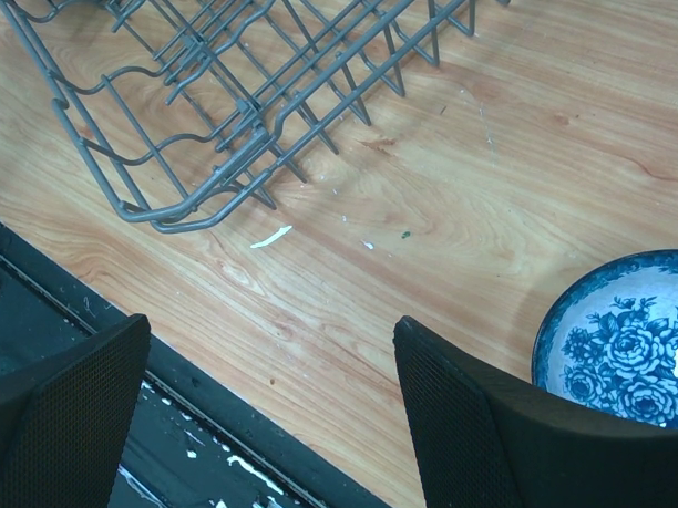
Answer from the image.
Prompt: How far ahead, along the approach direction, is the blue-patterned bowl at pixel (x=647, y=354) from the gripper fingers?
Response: Estimated 1.7 inches.

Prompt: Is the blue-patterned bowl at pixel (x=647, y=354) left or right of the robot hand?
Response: Should be right.

